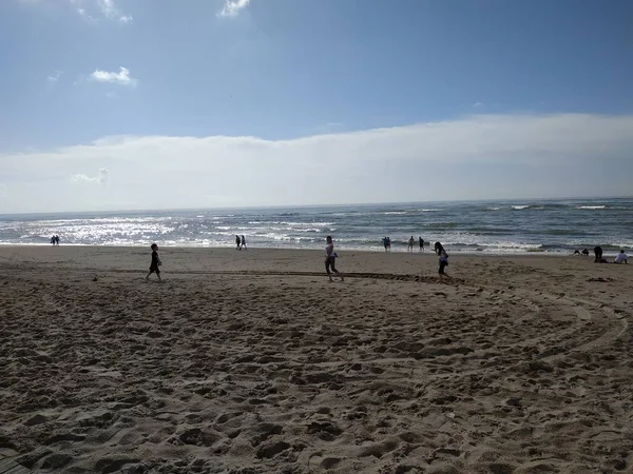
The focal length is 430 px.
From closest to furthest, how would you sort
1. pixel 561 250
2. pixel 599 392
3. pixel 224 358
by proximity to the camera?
pixel 599 392 < pixel 224 358 < pixel 561 250

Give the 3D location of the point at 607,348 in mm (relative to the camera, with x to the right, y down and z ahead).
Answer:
(4330, 1658, 6480)

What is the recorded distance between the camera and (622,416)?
13.9ft

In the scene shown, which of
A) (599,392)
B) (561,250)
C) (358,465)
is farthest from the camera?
(561,250)

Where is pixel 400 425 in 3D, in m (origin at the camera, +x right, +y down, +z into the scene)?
(0.79, 1.78, 4.10)

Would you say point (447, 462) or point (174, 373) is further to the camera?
point (174, 373)

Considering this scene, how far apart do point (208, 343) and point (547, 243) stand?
2904 cm

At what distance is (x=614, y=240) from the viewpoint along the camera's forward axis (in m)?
29.6

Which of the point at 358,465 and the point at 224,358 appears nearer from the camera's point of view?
the point at 358,465

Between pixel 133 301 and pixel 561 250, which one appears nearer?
pixel 133 301

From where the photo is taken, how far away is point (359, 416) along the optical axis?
4297mm

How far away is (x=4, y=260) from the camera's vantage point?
24578 millimetres

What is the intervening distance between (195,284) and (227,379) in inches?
328

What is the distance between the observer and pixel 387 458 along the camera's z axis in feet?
11.6

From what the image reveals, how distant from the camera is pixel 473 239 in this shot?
114 feet

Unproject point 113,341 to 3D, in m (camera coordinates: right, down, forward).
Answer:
(-3.17, 1.64, 6.79)

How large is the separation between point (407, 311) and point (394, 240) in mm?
27992

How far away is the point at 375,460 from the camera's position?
3506 mm

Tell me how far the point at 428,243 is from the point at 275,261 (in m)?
15.1

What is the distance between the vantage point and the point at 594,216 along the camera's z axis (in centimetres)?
4956

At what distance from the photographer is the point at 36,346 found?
6.38 metres

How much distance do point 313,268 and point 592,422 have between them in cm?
1542

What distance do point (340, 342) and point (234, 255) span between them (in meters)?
20.6
